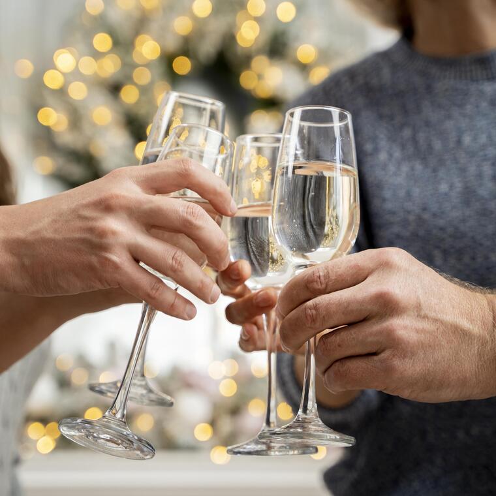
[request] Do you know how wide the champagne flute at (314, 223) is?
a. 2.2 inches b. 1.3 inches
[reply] a.
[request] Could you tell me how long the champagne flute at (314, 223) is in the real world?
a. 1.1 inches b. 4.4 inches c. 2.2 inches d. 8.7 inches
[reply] d.
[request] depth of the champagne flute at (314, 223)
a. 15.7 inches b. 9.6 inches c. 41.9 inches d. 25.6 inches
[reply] d.
